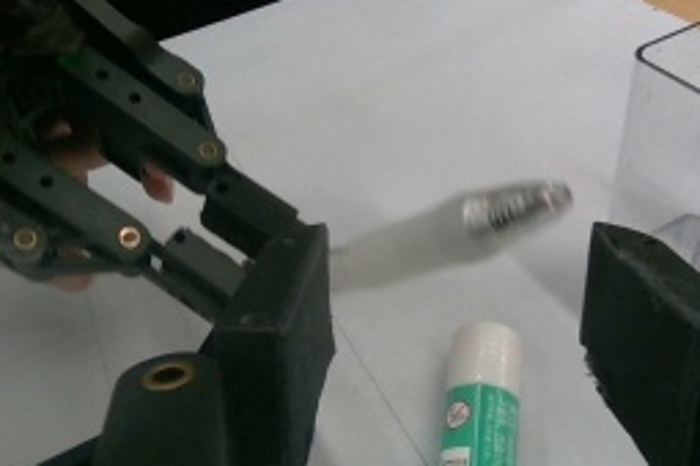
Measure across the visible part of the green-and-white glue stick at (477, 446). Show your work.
True size: about 2.4 cm
Edge pixels: (440, 443), (517, 450)
Size in pixels = sqrt((517 - 440)^2 + (450 - 443)^2) = 77 px
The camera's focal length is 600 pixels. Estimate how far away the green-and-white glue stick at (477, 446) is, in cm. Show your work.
Distance from the camera = focal length * true size / size in pixels = 600 * 2.4 / 77 = 18.7 cm
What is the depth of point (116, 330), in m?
0.261
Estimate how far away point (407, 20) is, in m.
0.429
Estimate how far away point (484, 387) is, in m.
0.194
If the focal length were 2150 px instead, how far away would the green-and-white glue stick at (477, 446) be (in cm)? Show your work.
Distance from the camera = focal length * true size / size in pixels = 2150 * 2.4 / 77 = 67.0 cm
